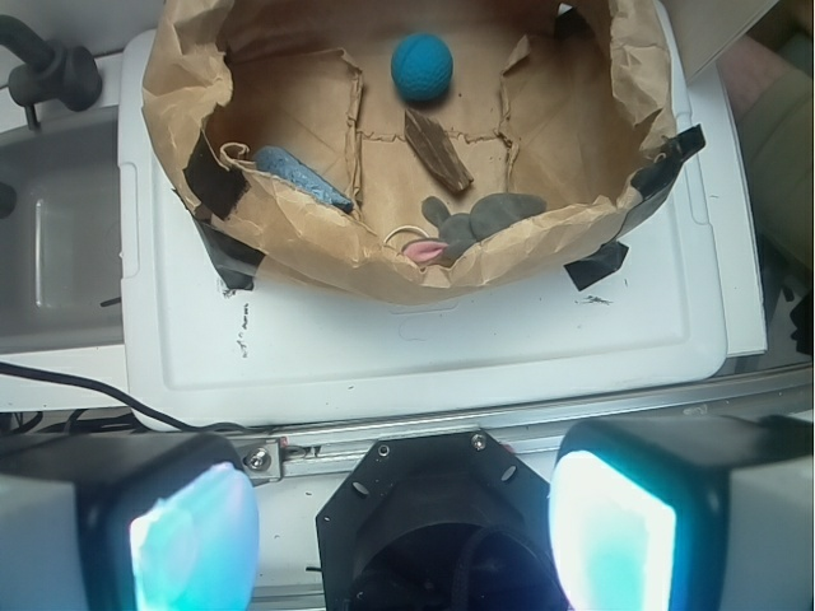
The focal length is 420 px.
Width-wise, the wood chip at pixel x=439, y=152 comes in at 2.5cm.
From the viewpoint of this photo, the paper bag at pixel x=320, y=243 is 16.5cm away.
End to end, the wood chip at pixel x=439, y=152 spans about 7.1cm.
